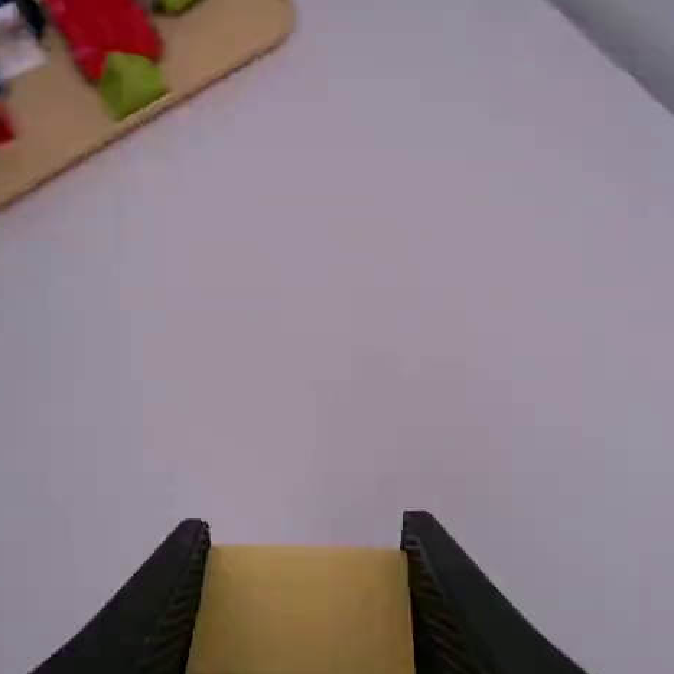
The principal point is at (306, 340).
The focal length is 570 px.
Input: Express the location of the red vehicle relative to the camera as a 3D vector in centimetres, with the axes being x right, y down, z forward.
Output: (-13.6, -22.0, 38.8)
